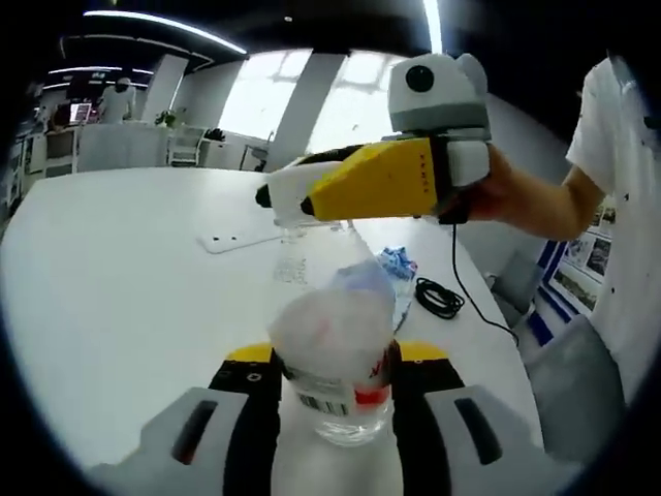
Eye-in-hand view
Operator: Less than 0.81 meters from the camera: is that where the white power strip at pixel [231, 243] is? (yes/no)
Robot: Yes
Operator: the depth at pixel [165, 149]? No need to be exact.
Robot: 2.0 meters
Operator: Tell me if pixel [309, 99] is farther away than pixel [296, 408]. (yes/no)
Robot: Yes
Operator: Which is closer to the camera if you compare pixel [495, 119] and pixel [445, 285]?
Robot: Pixel [445, 285]
